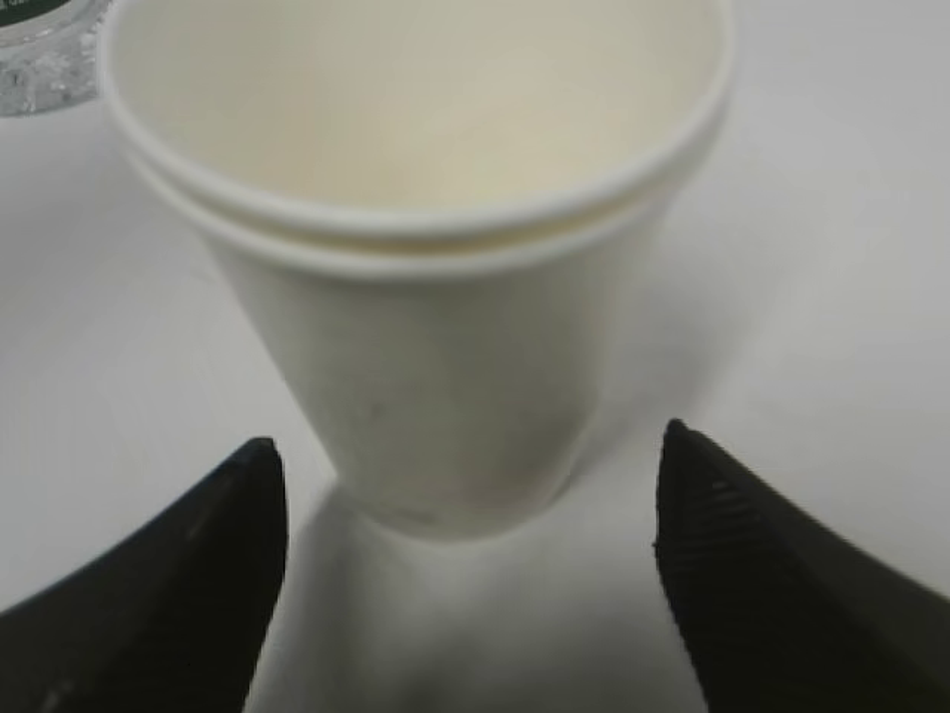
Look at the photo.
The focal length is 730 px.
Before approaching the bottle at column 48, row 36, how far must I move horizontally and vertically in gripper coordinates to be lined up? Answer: 5.7 inches to the left, 2.4 inches up.
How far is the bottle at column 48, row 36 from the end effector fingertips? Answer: About 9.5 inches.
